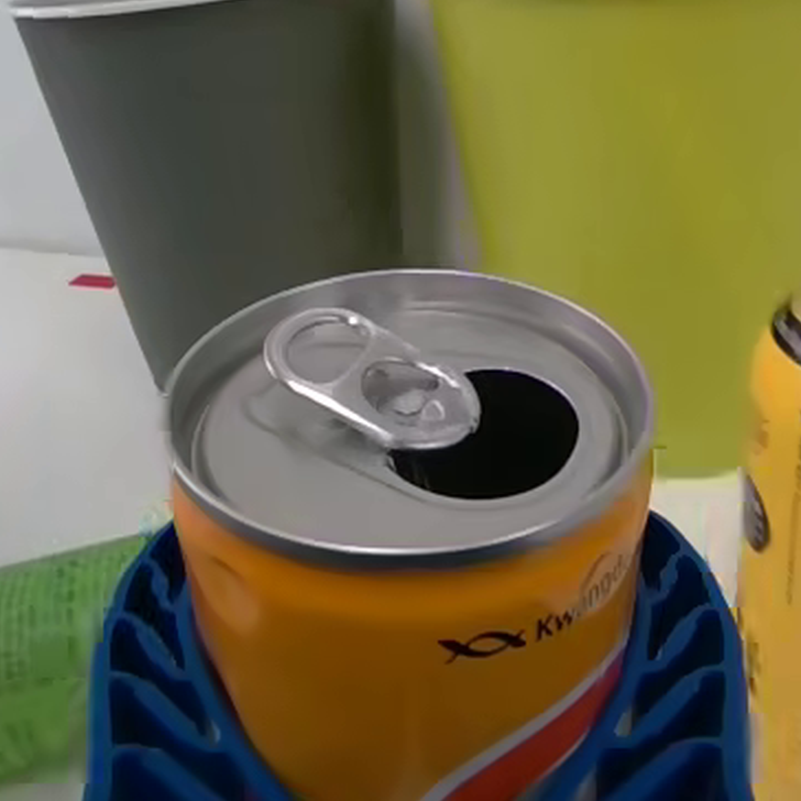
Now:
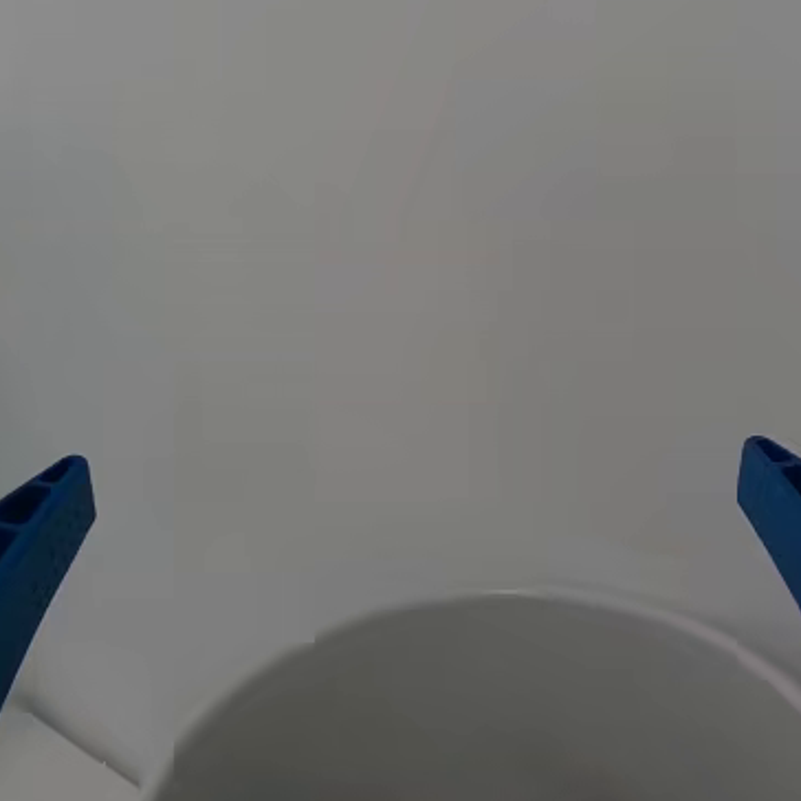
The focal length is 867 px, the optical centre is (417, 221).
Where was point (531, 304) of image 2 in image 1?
out of view
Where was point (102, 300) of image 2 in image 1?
out of view
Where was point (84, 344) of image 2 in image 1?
out of view
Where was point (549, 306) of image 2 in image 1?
out of view
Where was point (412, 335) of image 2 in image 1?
out of view
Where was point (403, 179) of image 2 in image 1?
out of view
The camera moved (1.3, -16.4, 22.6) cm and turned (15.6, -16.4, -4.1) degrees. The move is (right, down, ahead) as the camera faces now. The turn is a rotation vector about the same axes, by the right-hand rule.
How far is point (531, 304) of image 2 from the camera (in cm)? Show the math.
Match in image 1: out of view, so can't triangulate
Depth by eye: about 32.1 cm
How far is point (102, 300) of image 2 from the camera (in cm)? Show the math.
Match in image 1: out of view, so can't triangulate
Depth by eye: about 50.0 cm
